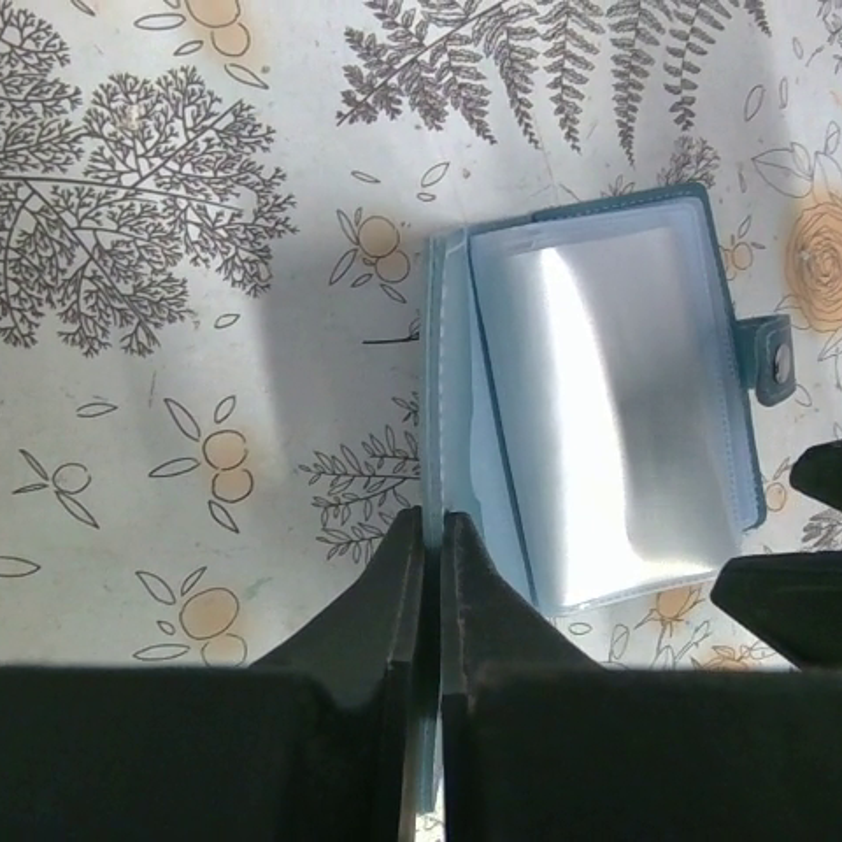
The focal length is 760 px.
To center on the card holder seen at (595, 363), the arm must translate right.
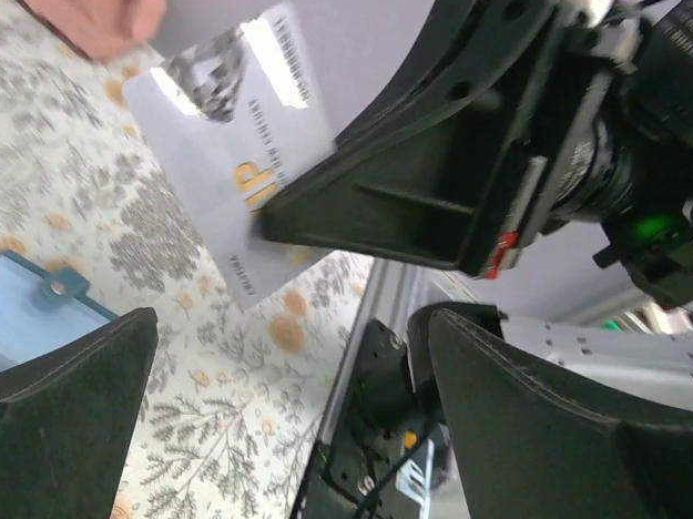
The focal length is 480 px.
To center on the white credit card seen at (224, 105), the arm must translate left.
